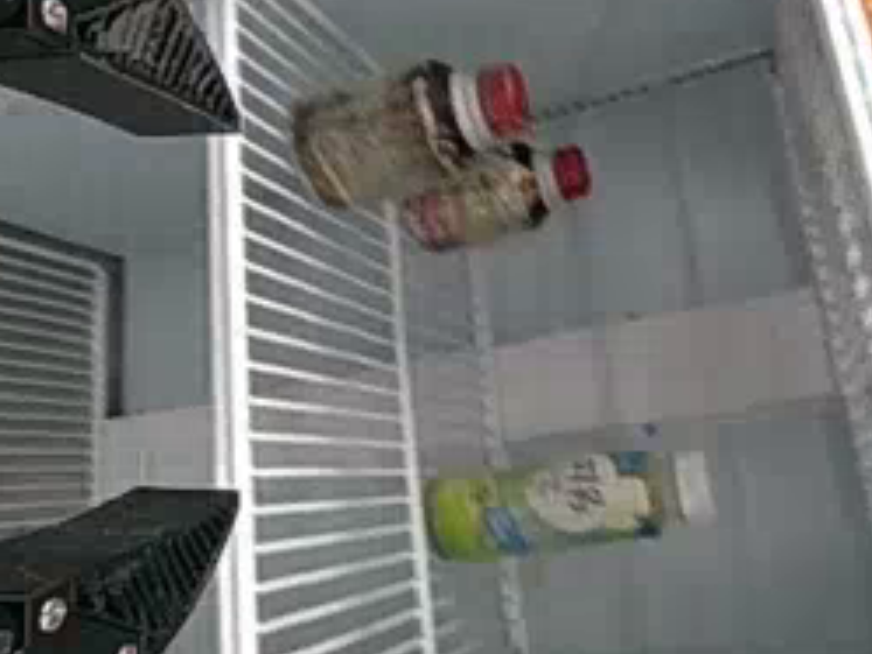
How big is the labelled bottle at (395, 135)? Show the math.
True size ≈ 12.7 cm
Endpoints: (303, 164), (527, 94)
Size in the image = sqrt((527 - 303)^2 + (164 - 94)^2) = 235 px
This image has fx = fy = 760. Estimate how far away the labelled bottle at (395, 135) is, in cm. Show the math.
Depth = focal length * true size / size in the image = 760 * 12.7 / 235 = 41.1 cm
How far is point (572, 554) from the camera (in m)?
0.62
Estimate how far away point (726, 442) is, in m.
0.60
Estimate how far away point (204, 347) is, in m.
0.81
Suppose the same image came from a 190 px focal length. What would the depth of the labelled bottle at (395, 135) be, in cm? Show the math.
Depth = focal length * true size / size in the image = 190 * 12.7 / 235 = 10.3 cm
